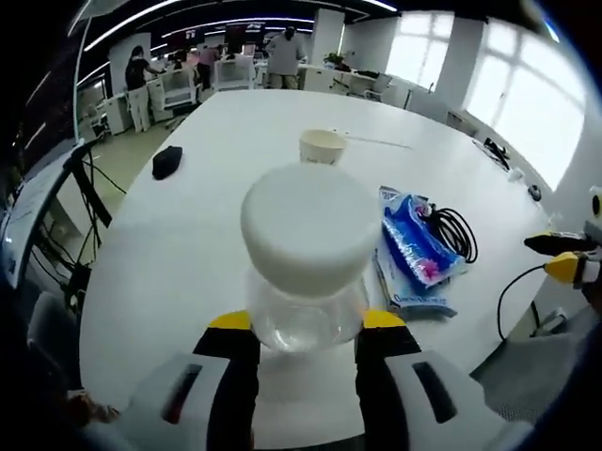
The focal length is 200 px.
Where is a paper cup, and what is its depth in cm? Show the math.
Position in the image: (324, 145)
Edge pixels: (299, 144), (344, 149)
Apparent size = sqrt((344 - 299)^2 + (149 - 144)^2) = 45 px
Actual size ≈ 6.5 cm
Distance from the camera = focal length * actual size / apparent size = 200 * 6.5 / 45 = 28.9 cm
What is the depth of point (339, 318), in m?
0.074
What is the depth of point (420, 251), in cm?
22.8
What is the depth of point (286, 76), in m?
2.187
